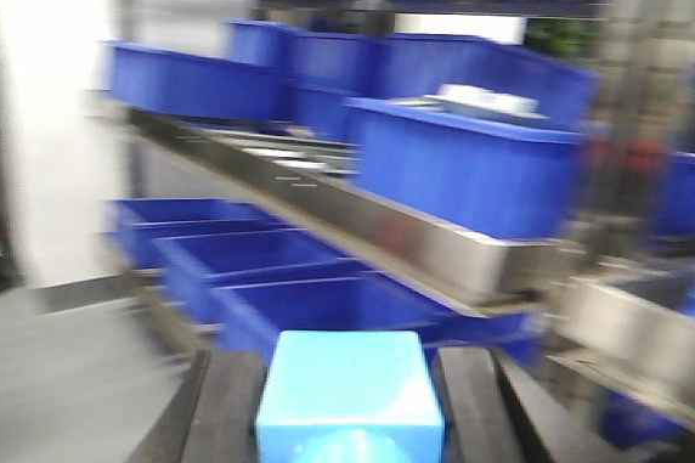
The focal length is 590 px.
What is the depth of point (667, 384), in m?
0.639
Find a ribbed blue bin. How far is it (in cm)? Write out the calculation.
Location: (501, 180)
Edges: (451, 220), (468, 118)
Size in the image = √((468 - 451)² + (220 - 118)²) = 103 px
Actual size ≈ 14.4 cm
Depth = focal length · actual size / size in the image = 590 · 14.4 / 103 = 82.5 cm
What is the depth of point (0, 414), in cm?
182.8
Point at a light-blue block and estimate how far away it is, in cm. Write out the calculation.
Location: (350, 421)
Edges: (258, 436), (442, 436)
Size in the image = 442 - 258 = 184 px
Actual size ≈ 2.8 cm
Depth = focal length · actual size / size in the image = 590 · 2.8 / 184 = 9.0 cm
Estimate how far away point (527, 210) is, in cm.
79.8
